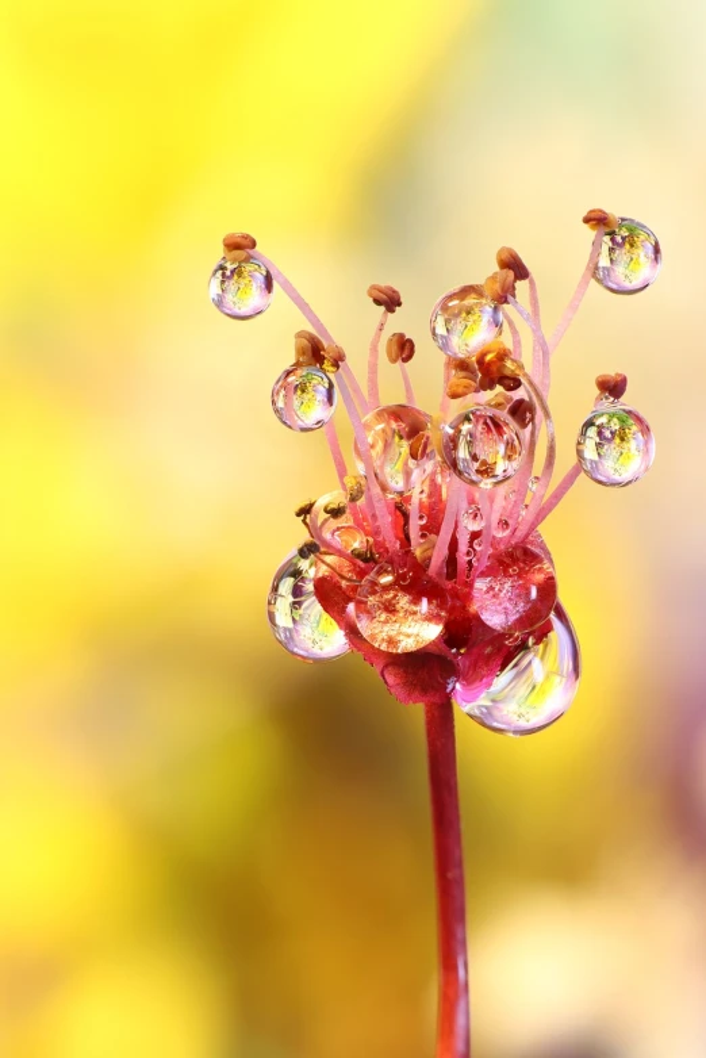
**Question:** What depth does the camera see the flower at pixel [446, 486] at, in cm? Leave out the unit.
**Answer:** 5.0

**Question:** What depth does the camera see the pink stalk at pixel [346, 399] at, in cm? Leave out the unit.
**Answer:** 5.0

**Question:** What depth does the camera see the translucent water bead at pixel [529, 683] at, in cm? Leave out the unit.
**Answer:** 4.9

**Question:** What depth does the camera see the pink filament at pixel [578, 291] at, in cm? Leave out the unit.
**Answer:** 5.1

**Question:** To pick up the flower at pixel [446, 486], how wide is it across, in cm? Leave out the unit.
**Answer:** 1.2

